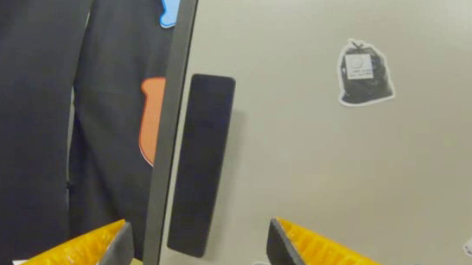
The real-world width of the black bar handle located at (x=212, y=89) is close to 3 centimetres.
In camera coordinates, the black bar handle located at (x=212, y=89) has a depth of 19 centimetres.
